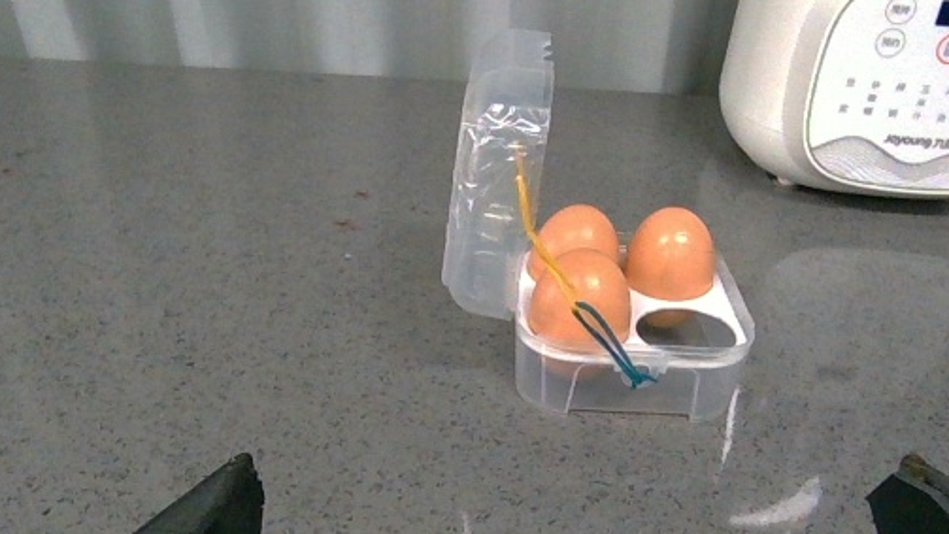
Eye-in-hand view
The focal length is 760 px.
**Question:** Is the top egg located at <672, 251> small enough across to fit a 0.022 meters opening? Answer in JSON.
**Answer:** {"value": false}

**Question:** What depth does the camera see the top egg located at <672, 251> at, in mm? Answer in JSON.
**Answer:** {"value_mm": 336}

